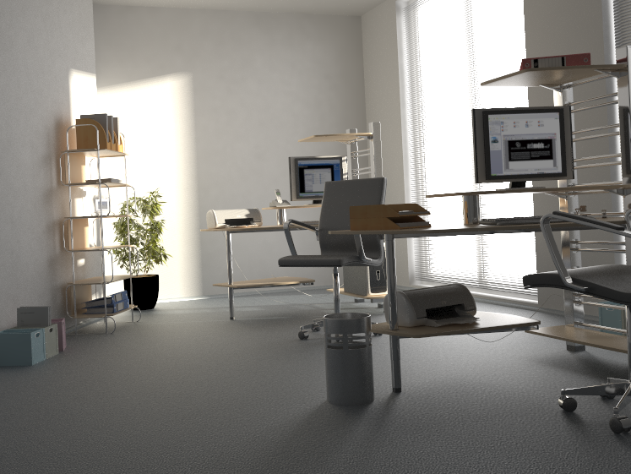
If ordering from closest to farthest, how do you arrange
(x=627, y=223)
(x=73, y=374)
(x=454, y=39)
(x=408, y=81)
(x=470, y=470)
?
(x=470, y=470) < (x=627, y=223) < (x=73, y=374) < (x=454, y=39) < (x=408, y=81)

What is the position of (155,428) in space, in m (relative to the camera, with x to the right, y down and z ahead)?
(-0.63, 0.76, 2.97)

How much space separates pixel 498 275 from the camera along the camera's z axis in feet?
21.5

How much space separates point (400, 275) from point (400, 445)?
17.0 feet

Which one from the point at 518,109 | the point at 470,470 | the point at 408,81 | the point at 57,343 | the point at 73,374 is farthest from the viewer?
the point at 408,81

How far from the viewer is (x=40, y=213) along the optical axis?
532 centimetres

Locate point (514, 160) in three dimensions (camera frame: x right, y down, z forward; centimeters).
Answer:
(100, -39, 381)

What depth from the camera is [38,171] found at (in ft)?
17.4

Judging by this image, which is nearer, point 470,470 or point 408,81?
point 470,470

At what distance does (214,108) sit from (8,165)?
312 cm

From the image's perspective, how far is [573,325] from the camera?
418 cm

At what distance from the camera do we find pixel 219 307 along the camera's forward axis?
6.89 metres

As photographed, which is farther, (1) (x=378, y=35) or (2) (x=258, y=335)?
(1) (x=378, y=35)

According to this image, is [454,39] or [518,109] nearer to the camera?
[518,109]

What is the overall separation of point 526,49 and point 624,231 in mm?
3451

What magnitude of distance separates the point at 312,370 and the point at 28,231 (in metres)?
2.41

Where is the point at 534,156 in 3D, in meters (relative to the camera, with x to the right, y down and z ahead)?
(1.10, -0.41, 3.83)

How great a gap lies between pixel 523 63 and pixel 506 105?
2430mm

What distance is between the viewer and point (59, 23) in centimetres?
575

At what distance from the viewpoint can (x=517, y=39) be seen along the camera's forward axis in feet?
20.0

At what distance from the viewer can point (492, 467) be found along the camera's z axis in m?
2.40

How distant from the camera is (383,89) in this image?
26.0 ft

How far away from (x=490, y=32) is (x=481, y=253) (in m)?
1.89
